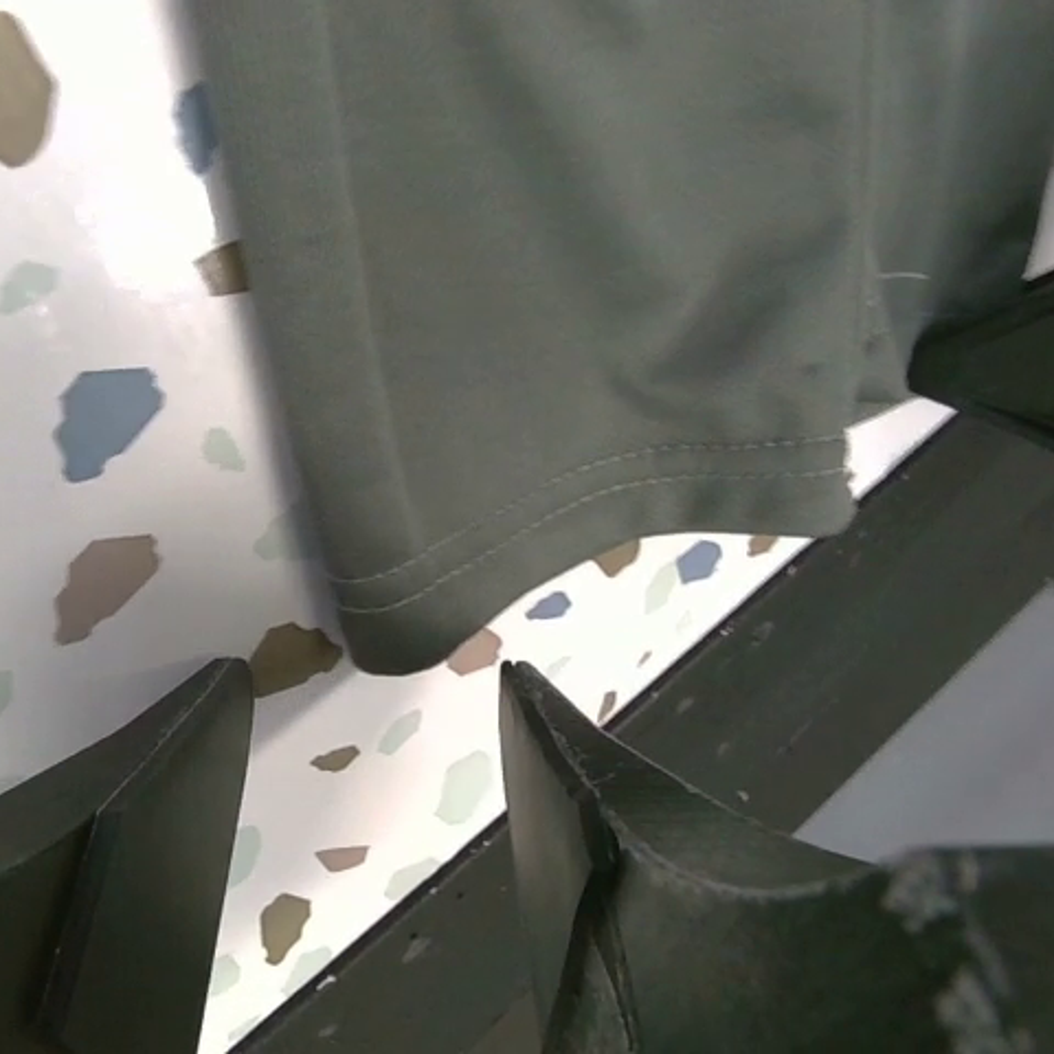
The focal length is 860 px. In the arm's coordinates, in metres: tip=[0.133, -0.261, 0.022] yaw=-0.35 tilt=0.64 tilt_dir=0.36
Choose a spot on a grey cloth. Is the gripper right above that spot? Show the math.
Grey cloth: pixel (596, 258)
Going straight down, the gripper lands at: (357, 660)
Error right in the picture ≈ 0.050 m
Error up in the picture ≈ 0.066 m
Picture right, in the arm's axes = (cos(yaw), sin(yaw)) = (cos(-0.35), sin(-0.35)) = (0.939, -0.343)
Picture up, in the arm's axes = (-sin(yaw), cos(yaw)) = (0.343, 0.939)
Move = error right × picture right + error up × picture up = 0.050 × (0.939, -0.343) + 0.066 × (0.343, 0.939) = (0.070, 0.045) m
Goal = tip + move = (0.133, -0.261) + (0.070, 0.045) = (0.203, -0.216) m
Distance to move = √(0.070² + 0.045²) = 0.083 m
Lined up (within 0.02 m)? 0.083 ≥ 0.02, so no
